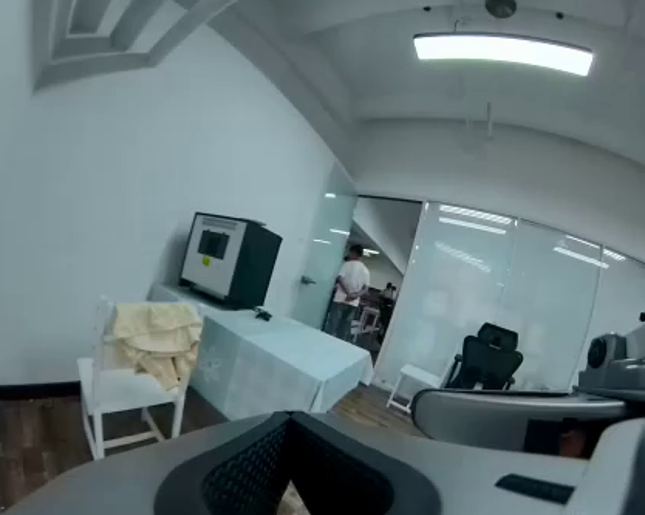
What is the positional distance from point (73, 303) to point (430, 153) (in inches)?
148.49

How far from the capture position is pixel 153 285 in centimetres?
120.7

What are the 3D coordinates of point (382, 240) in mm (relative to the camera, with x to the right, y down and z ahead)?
(1094, -318, 4278)

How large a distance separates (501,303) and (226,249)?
281.9cm

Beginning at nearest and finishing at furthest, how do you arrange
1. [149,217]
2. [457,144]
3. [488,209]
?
[149,217]
[488,209]
[457,144]

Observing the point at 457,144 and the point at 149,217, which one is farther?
the point at 457,144

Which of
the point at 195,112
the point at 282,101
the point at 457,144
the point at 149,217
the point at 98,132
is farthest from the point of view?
the point at 457,144

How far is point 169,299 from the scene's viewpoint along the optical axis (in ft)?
3.59

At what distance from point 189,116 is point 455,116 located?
9.652ft

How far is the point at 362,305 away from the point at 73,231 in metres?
4.18

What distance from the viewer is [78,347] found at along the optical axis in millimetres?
804

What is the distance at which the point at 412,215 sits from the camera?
3.67 metres

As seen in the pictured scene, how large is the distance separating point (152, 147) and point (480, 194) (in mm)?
3181

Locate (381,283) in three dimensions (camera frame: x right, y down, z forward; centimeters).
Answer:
(117.1, 50.5, 461.1)

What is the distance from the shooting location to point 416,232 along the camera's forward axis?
2.91 meters

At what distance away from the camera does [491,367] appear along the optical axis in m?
1.64

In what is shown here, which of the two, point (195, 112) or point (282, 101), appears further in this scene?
point (282, 101)

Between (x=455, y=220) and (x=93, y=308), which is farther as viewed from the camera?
(x=455, y=220)

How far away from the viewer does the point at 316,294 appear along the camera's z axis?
2849 mm

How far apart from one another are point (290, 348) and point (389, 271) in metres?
3.99

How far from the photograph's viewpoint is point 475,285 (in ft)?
8.15

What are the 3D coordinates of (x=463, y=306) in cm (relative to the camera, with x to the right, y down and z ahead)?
(162.7, 52.0, 249.1)

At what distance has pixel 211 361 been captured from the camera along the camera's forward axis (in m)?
0.86
